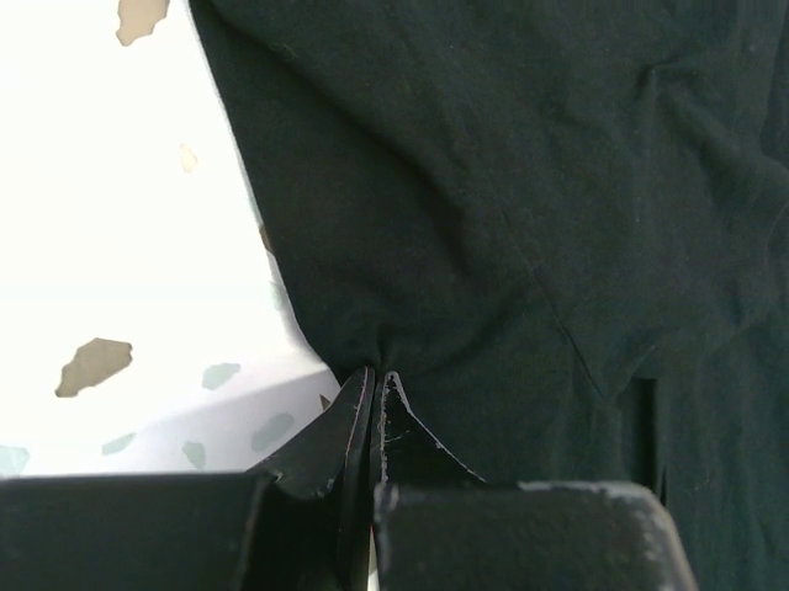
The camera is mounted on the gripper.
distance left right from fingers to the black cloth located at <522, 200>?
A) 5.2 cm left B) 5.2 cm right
B
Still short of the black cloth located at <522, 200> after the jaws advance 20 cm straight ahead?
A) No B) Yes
A
